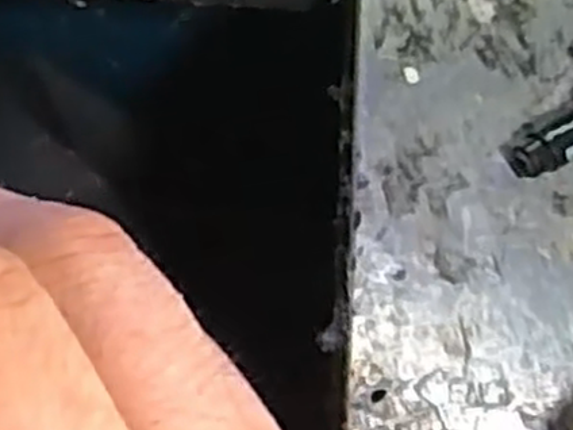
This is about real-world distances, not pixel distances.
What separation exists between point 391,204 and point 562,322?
0.074m

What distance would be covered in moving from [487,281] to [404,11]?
4.32 inches

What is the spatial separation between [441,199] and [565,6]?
0.311 feet

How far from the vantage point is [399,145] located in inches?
15.08

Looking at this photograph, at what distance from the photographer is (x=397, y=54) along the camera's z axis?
39.1 cm

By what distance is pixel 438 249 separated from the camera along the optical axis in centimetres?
37.7

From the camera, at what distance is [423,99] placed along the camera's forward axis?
38.8 cm

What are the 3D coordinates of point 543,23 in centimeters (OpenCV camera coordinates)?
(9.7, -7.5, 40.5)

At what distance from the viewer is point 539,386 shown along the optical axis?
372 millimetres

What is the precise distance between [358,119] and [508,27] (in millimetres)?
70

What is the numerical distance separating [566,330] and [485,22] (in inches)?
4.80

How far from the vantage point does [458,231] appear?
0.379m

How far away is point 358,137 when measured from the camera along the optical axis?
38.2 centimetres

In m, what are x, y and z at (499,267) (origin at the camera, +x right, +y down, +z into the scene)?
(0.076, 0.019, 0.380)

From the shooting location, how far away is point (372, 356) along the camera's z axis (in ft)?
1.184

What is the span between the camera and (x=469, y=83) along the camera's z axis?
393 mm

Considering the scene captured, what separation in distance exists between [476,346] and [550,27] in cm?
13.0

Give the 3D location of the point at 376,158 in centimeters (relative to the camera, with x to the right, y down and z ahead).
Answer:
(3.2, -2.1, 38.0)
